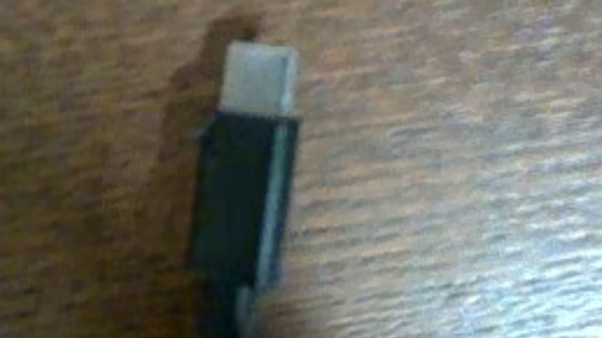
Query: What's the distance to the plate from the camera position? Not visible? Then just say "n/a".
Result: n/a
